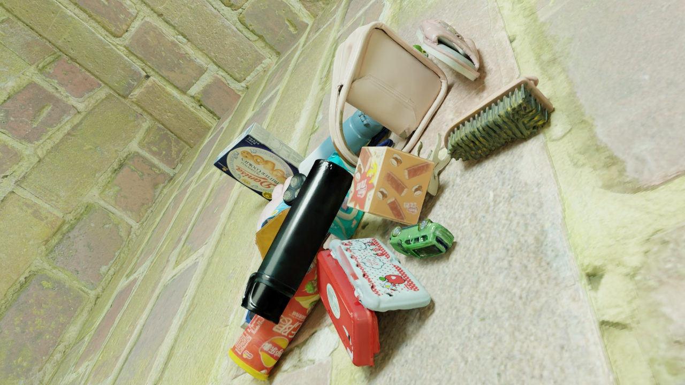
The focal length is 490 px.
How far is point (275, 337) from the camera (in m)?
0.72
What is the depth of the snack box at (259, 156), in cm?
118.1
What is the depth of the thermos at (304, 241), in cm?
72.7
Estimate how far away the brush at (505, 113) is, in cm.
64.7
